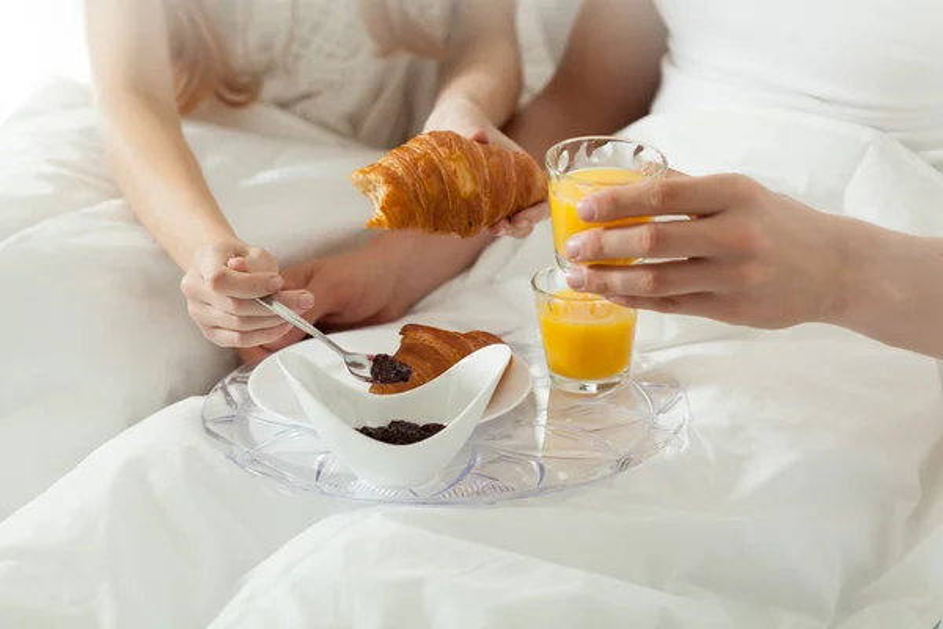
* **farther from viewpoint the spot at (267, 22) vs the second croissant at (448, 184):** The spot at (267, 22).
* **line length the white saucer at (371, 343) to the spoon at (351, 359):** 1.9 inches.
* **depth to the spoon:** 45.8 inches.
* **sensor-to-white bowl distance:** 43.8 inches.
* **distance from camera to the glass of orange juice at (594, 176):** 42.5 inches.
